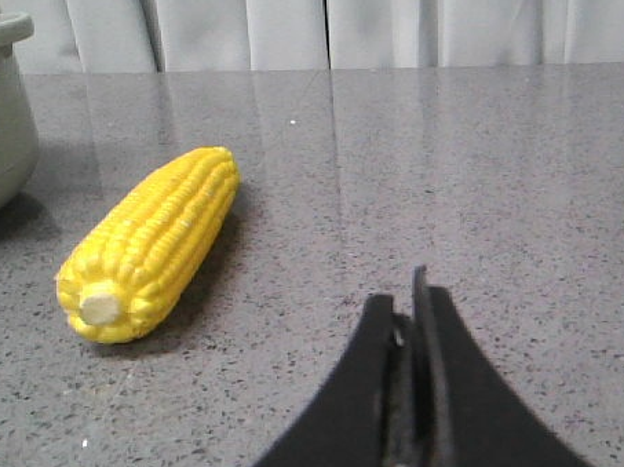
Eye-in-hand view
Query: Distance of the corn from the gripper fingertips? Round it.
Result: 20 cm
